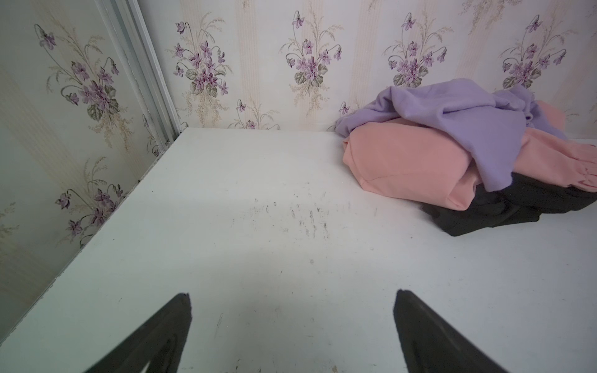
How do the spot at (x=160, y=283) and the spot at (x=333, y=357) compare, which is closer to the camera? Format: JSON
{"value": "spot at (x=333, y=357)"}
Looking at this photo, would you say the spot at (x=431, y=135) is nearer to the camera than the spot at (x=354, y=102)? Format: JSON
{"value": true}
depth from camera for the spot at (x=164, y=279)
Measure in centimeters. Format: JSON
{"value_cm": 22.8}
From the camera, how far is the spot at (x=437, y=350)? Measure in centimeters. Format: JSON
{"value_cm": 6.9}
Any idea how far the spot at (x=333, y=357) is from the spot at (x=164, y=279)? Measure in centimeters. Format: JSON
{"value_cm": 18.7}
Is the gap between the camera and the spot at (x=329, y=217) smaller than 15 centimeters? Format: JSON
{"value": false}
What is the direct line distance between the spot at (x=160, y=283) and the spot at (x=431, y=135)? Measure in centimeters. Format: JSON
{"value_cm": 35.4}
